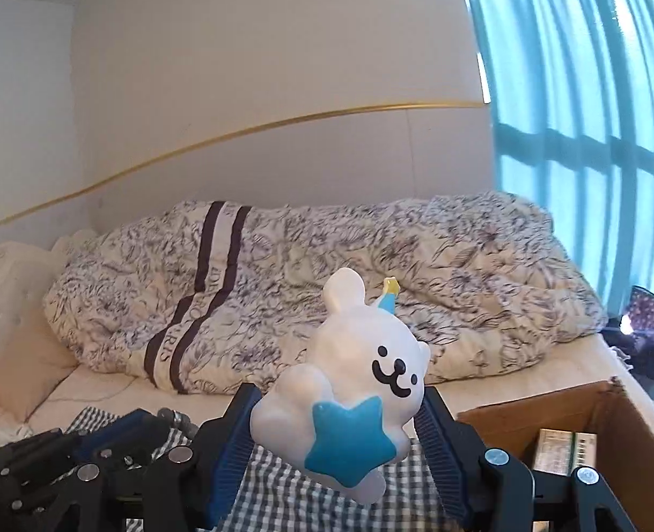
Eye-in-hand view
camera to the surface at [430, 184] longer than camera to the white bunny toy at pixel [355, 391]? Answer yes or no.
yes
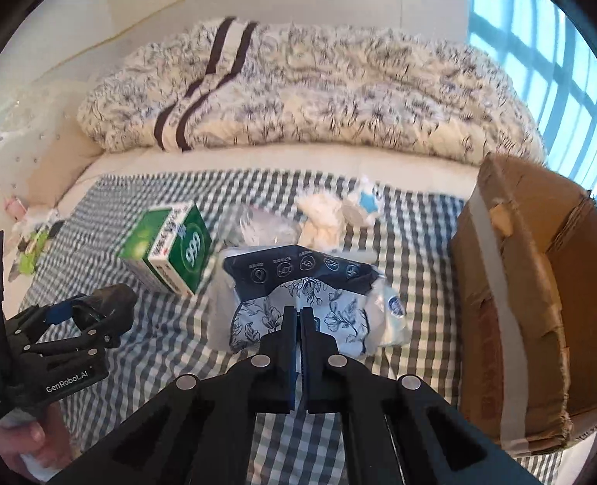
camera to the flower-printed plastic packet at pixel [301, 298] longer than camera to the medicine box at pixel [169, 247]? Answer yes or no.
no
